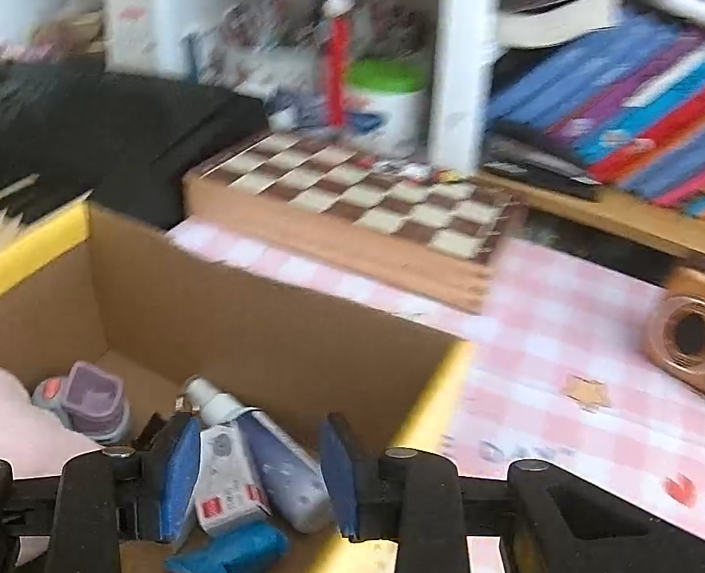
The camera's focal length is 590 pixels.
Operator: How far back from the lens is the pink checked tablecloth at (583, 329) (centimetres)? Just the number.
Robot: 46.7
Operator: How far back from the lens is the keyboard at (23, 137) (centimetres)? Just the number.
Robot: 60.0
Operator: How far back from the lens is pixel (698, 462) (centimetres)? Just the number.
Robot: 35.6
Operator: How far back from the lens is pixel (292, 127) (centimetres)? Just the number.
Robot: 71.7
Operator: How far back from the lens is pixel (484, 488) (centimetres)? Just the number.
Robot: 9.3
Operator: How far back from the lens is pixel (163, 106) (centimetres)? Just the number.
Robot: 63.4
